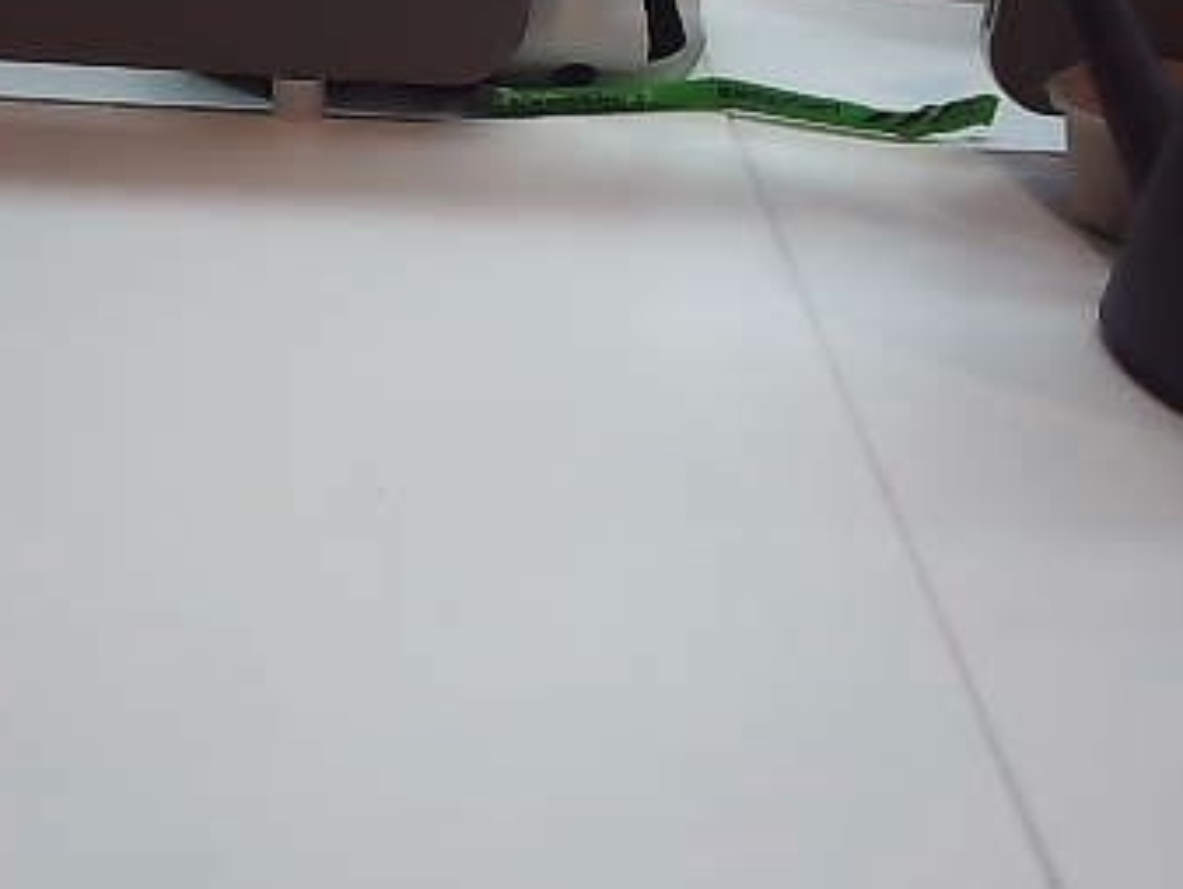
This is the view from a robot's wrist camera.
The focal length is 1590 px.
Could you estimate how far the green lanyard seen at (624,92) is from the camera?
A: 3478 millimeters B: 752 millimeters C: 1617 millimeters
B
